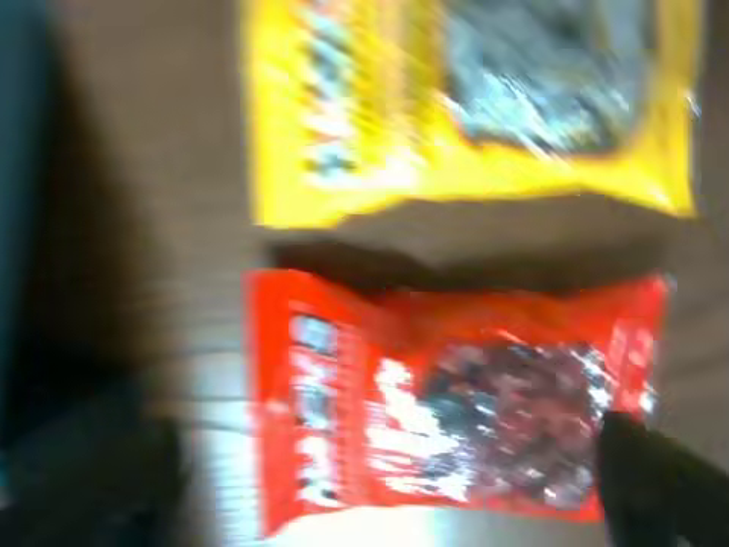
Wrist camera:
How far from the camera would you say the spot at pixel column 113, row 335 is in mm? about 242 mm
Am I right that the spot at pixel column 664, row 88 is closer to the camera than the spot at pixel column 142, row 490, or not? Write 1 for yes and 0 for no. 0
Please report the distance between the lens and the spot at pixel column 717, row 236. In mm, please. about 198 mm
How far into the scene is the spot at pixel column 389, row 265, counting from the camera in mm? about 218 mm
camera to the spot at pixel column 274, row 433 distance pls
In mm, please. about 216 mm
Estimate the camera's range to the spot at pixel column 216, row 388. In mm, please. about 241 mm
What's the as-the-crow-flies distance from the spot at pixel column 664, row 88 to the spot at pixel column 113, row 335 in mm? about 259 mm
